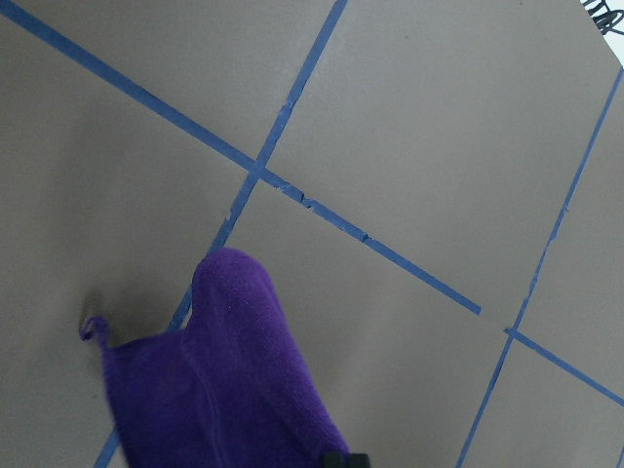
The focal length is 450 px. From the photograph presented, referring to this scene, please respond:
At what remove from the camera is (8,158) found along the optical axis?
0.936 ft

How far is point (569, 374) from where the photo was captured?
2.119ft

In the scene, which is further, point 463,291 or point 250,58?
point 463,291

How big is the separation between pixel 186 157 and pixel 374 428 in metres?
0.328

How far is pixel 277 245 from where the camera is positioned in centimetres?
38.8

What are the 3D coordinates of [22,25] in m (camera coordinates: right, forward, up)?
(-0.181, 0.281, 0.132)

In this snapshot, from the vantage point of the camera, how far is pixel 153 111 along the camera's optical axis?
1.071ft

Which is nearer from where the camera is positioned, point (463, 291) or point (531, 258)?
point (463, 291)

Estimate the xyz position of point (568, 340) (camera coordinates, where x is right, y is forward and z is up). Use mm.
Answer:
(359, 634, -146)

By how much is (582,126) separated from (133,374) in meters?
0.605

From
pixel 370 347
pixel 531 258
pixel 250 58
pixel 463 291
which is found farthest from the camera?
pixel 531 258

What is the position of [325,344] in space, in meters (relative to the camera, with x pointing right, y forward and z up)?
(0.012, 0.425, -0.101)

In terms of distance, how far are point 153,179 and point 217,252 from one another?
7.4 centimetres

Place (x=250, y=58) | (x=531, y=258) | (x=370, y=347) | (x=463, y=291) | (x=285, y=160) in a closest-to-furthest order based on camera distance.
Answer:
(x=250, y=58), (x=285, y=160), (x=370, y=347), (x=463, y=291), (x=531, y=258)

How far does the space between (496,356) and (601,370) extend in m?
0.261

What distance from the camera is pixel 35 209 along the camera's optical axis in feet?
0.971

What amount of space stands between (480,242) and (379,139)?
18.3cm

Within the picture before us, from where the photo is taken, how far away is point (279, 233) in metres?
0.388

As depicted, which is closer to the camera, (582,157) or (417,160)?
(417,160)

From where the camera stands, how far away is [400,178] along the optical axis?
44.9 cm

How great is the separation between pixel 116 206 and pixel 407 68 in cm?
29.3

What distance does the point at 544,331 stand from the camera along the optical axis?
23.68 inches

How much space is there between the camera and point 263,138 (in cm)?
37.1
